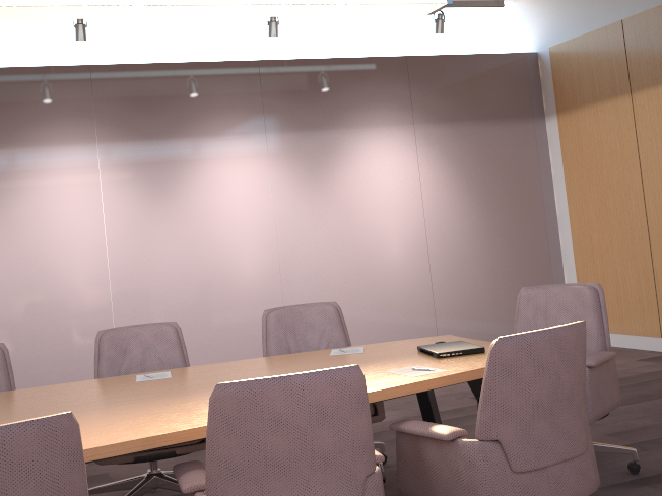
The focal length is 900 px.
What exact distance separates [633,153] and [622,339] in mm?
1787

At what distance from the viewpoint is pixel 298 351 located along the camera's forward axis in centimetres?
531

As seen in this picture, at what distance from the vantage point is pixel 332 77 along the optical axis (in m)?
8.56

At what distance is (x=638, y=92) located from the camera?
27.0 feet

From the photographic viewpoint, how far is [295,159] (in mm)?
8383

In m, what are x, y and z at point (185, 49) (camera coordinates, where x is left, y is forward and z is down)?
(1.37, 8.32, -1.87)

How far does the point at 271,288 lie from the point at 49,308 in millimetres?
1984

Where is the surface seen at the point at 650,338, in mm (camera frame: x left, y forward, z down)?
(-2912, 8494, 817)

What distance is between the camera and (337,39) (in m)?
8.95

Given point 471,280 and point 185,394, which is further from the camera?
point 471,280

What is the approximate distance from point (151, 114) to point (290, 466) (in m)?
5.64

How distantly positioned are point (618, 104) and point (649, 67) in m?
0.51

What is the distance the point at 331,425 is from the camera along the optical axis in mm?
2750

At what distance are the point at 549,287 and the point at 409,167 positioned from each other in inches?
156

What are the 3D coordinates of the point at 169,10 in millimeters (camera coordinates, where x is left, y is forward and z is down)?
(706, 3844, -1037)

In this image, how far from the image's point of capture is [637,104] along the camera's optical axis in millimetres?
8272

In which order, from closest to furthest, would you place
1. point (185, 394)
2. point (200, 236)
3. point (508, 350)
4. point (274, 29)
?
point (508, 350)
point (185, 394)
point (274, 29)
point (200, 236)

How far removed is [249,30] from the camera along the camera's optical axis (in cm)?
859

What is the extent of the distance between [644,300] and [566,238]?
1.19 metres

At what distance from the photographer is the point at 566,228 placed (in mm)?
9406

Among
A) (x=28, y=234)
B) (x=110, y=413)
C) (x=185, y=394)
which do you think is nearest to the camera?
(x=110, y=413)

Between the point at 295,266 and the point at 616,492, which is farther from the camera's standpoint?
the point at 295,266
